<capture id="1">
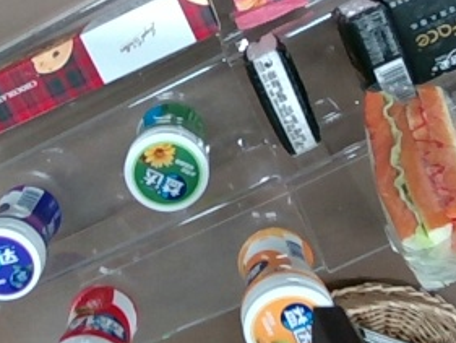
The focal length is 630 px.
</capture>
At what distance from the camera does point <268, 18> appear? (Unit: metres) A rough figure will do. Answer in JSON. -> {"value_m": 0.48}
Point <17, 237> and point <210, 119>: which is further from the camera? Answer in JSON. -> {"value": "point <210, 119>"}
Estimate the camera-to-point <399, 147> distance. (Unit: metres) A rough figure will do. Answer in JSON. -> {"value_m": 0.38}
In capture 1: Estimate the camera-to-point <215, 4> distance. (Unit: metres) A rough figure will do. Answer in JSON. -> {"value_m": 0.52}
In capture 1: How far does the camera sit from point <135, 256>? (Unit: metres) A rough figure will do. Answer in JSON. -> {"value_m": 0.59}
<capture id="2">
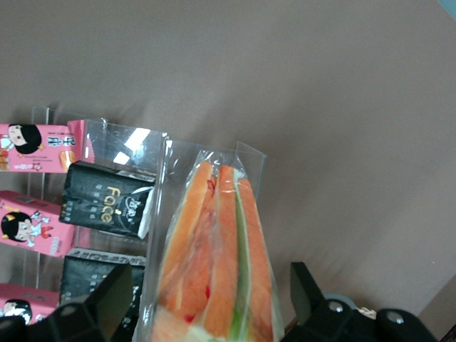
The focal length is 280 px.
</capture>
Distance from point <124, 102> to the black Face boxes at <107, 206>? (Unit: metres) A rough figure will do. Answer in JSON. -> {"value_m": 0.16}
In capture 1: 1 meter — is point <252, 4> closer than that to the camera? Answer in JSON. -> {"value": true}
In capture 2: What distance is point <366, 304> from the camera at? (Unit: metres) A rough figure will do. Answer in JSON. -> {"value_m": 0.41}
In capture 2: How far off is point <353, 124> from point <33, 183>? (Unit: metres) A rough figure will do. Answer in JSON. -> {"value_m": 0.42}
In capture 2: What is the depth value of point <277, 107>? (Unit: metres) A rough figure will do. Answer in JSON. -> {"value_m": 0.35}
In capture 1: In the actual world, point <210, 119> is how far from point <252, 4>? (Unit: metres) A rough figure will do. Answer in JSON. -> {"value_m": 0.11}
